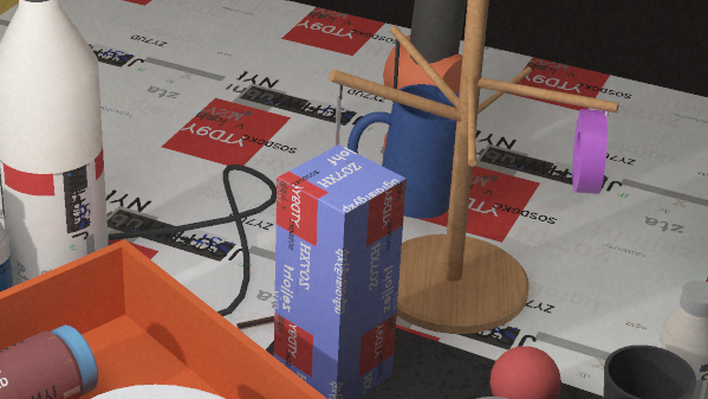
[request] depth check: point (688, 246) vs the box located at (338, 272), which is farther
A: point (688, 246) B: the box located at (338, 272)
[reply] A
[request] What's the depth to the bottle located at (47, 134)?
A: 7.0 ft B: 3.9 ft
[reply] B
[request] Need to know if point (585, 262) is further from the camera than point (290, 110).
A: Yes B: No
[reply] B
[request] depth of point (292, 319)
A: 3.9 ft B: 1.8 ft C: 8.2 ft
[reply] A
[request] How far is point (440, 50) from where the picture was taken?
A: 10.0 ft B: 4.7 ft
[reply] B
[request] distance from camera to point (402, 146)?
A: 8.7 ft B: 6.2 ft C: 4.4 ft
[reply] C
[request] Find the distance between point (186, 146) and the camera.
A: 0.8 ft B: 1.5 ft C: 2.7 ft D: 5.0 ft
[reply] D
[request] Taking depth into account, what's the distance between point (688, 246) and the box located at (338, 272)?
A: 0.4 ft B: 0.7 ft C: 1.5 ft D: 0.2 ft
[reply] C
